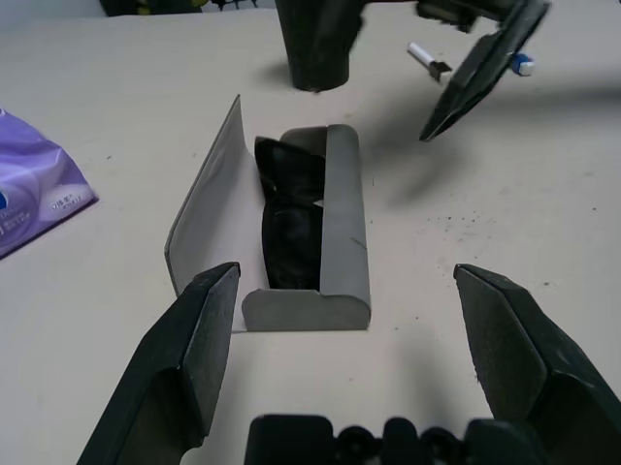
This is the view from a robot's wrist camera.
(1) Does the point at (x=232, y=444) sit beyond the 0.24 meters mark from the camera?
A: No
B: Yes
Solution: A
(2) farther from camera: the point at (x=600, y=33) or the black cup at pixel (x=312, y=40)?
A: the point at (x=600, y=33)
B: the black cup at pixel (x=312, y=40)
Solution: A
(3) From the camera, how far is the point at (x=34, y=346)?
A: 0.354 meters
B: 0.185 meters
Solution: B
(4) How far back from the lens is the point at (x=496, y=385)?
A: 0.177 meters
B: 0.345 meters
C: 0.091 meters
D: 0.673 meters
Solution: C
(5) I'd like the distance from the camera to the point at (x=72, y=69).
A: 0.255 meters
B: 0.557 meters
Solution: B
